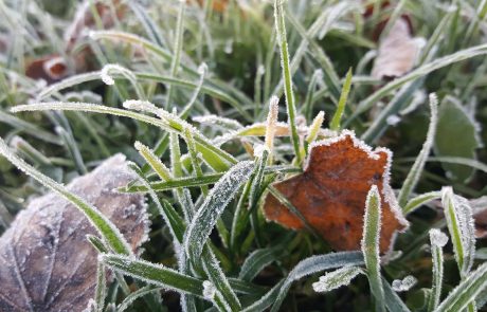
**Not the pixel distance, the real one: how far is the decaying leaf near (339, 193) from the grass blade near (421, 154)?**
Around 3.2 cm.

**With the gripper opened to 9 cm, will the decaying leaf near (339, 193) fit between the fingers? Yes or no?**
Yes.

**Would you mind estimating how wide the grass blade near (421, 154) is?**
Around 0.3 cm.

